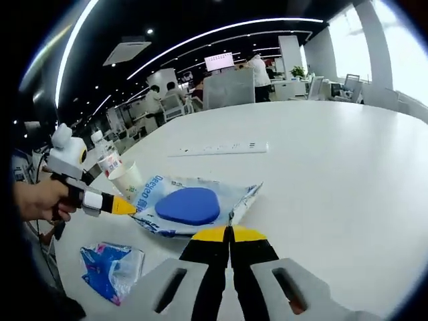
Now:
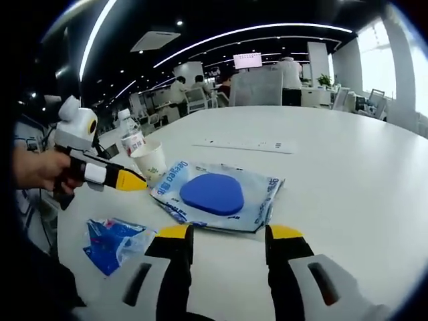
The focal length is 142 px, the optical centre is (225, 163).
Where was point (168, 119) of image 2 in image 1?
[147, 130]
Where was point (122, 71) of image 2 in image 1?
[96, 87]
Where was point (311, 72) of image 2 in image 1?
[284, 65]
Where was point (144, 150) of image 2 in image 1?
[121, 170]
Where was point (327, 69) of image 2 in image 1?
[299, 60]
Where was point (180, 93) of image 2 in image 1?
[156, 102]
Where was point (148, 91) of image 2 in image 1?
[124, 104]
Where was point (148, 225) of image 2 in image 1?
[133, 244]
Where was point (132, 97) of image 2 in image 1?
[109, 113]
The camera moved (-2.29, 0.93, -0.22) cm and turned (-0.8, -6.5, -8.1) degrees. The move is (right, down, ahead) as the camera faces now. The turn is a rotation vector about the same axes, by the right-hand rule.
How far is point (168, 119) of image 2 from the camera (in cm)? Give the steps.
Same point in image 1: (147, 130)
Lens distortion: too large to triangulate
Depth ≈ 386.3 cm
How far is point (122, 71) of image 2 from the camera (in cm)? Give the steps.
Same point in image 1: (96, 87)
Lens distortion: too large to triangulate
Depth ≈ 314.5 cm
